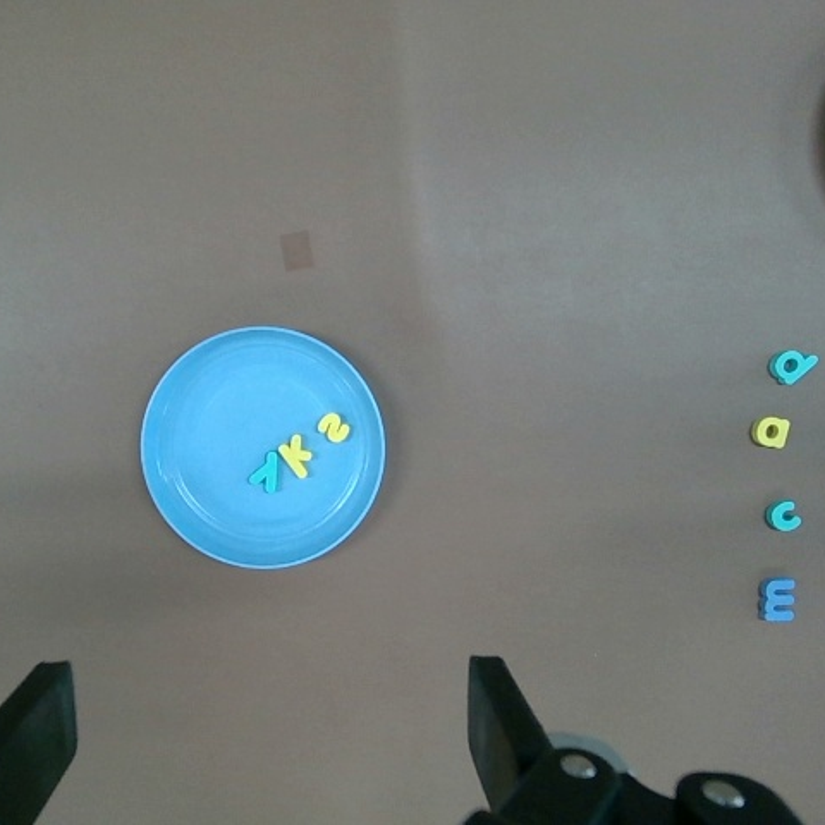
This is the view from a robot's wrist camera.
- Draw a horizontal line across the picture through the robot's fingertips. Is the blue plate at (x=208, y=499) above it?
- yes
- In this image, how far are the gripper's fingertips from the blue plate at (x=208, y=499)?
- 402 mm
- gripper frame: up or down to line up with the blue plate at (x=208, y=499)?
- down
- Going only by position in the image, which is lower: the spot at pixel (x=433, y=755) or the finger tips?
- the spot at pixel (x=433, y=755)
